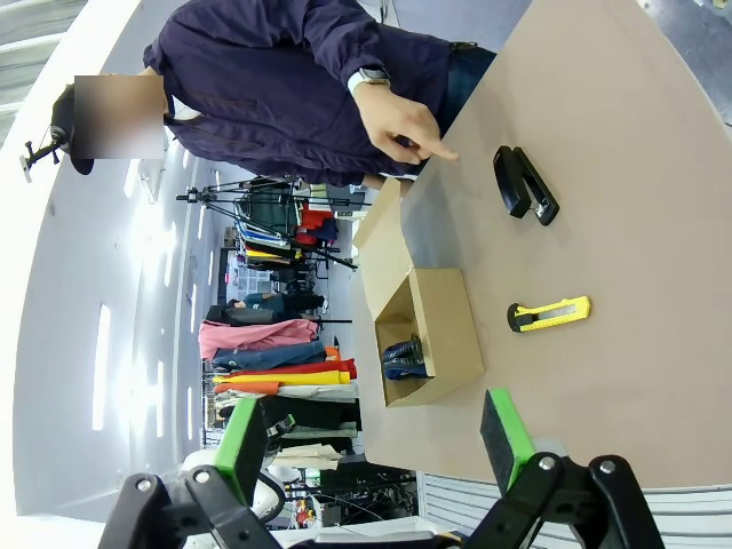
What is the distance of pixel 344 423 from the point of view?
2.23 metres

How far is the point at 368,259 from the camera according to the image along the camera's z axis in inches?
34.22

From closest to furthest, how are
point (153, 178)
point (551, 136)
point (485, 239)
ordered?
point (551, 136)
point (485, 239)
point (153, 178)

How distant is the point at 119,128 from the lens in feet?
1.97

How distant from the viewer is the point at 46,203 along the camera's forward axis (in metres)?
2.12

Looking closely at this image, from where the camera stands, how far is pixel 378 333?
33.15 inches

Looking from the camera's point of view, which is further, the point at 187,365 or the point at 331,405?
the point at 187,365

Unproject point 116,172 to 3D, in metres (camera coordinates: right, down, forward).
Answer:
(-2.499, -1.089, 3.501)

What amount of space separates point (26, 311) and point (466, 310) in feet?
8.49

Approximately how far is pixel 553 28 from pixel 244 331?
224.0cm

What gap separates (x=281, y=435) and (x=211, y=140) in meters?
1.71

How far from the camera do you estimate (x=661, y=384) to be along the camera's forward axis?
29.7cm

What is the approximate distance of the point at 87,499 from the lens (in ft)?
7.81

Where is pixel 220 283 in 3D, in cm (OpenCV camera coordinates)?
(-244.5, 2.4, 659.8)

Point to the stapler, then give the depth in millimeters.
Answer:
(524,183), 448 millimeters

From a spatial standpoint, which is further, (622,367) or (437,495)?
(437,495)

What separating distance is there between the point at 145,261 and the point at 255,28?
4.80 m

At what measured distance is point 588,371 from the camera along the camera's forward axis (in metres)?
0.39
